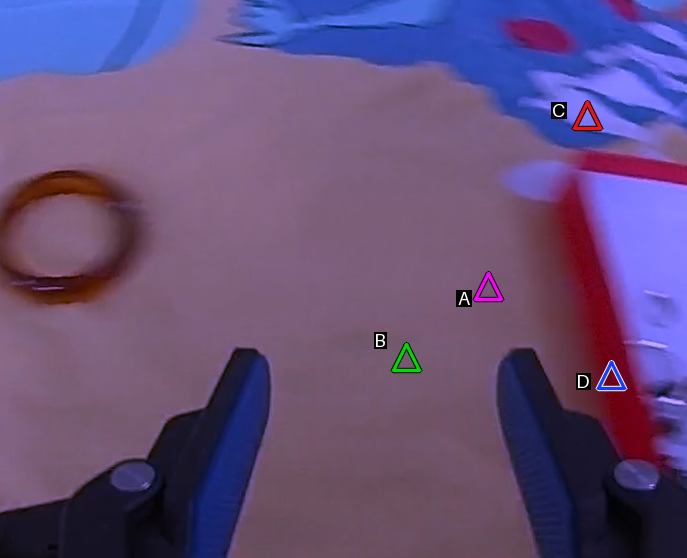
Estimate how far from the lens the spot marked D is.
About 24.1 cm

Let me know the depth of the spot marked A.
About 28.1 cm

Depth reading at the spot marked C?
About 36.9 cm

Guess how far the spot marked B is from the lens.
About 25.7 cm

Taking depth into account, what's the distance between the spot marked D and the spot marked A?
About 7.4 cm

